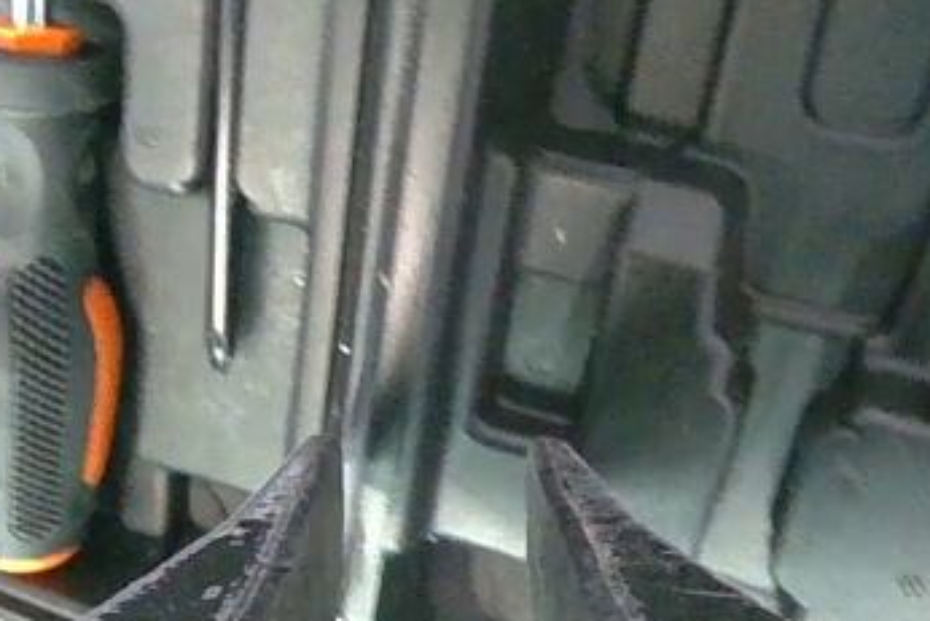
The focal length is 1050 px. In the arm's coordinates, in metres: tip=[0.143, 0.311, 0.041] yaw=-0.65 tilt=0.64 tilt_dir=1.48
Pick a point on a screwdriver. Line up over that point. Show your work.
Screwdriver: at (28, 323)
Where the gripper would land: (443, 444)
Offset right in the image ≈ -0.071 m
Offset up in the image ≈ 0.010 m
Image right, in the arm's axes = (cos(yaw), sin(yaw)) = (cos(-0.65), sin(-0.65)) = (0.796, -0.605)
Image up, in the arm's axes = (-sin(yaw), cos(yaw)) = (0.605, 0.796)
Move = offset right · image right + offset up · image up = -0.071 · (0.796, -0.605) + 0.010 · (0.605, 0.796) = (-0.050, 0.051) m
Goal = tip + move = (0.143, 0.311) + (-0.050, 0.051) = (0.093, 0.362) m
Length of the move = √((-0.050)² + 0.051²) = 0.071 m
Lined up before the move (within 0.02 m)? 0.071 ≥ 0.02, so no
